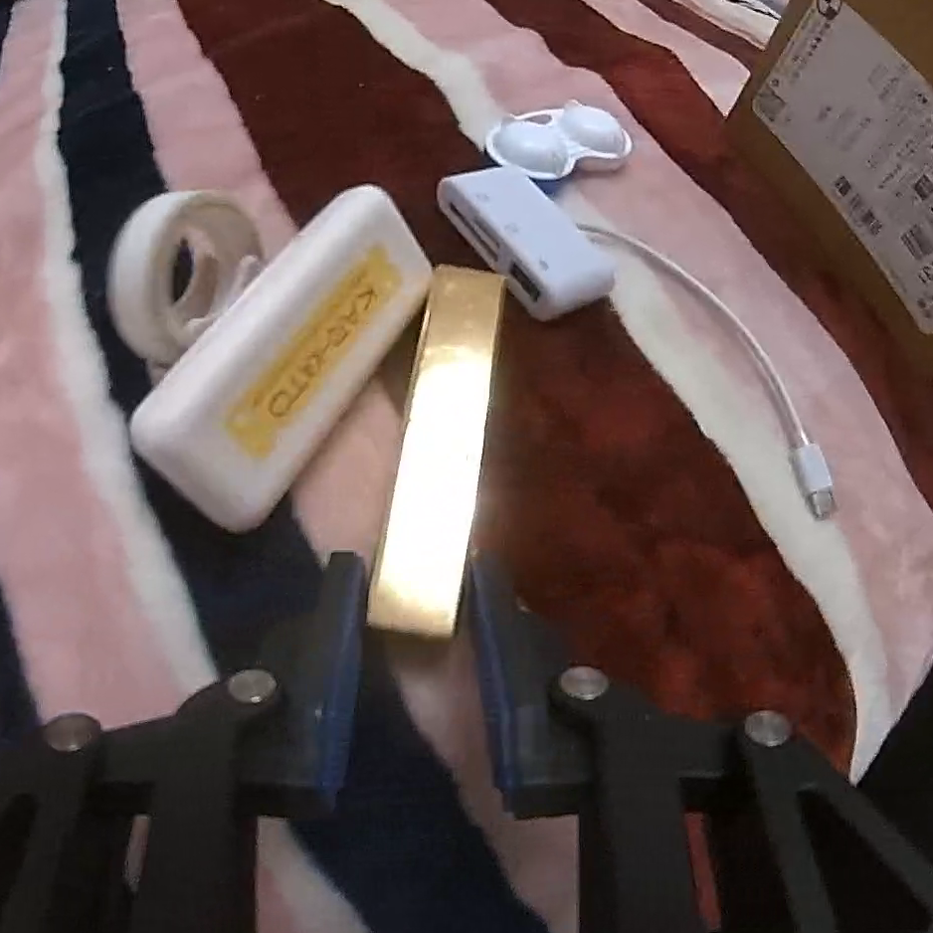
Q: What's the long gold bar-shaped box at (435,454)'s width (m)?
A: 0.017 m
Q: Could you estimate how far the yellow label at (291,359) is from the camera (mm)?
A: 126 mm
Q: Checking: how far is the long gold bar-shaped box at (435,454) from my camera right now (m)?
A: 0.128 m
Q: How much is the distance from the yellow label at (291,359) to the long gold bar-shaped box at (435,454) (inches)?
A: 1.4 in
